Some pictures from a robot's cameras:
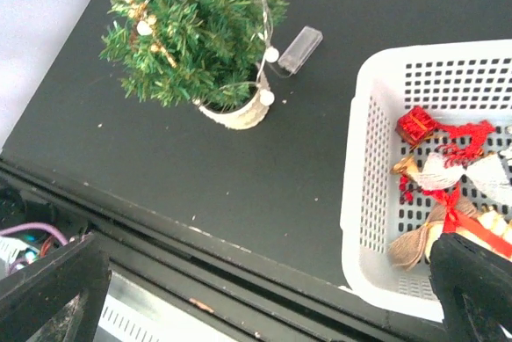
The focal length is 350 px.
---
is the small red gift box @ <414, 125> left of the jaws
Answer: no
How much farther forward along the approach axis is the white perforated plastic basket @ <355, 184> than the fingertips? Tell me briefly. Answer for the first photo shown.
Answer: Something like 21.4 cm.
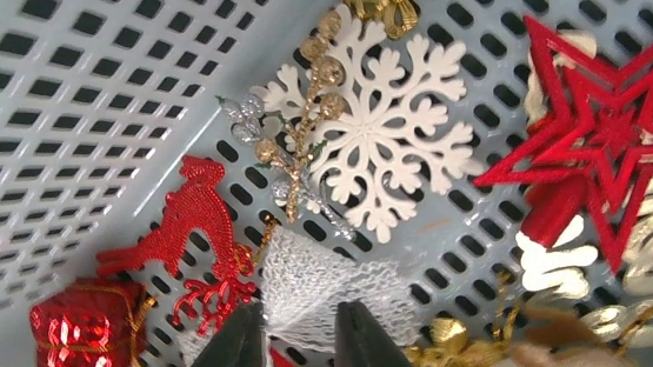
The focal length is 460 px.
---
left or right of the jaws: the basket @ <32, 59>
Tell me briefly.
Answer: left
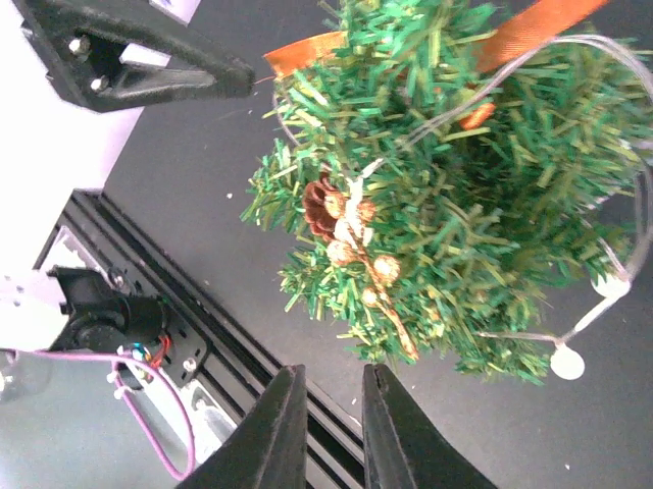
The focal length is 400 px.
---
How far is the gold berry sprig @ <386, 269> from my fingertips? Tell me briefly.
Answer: Looks like 5.3 cm.
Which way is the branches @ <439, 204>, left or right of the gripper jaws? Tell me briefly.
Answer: Pretty sure it's right.
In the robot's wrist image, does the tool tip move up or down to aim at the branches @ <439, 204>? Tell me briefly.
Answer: Go up to aim at the branches @ <439, 204>.
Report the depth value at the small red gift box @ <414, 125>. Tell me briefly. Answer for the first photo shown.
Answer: It's about 40.6 cm away.
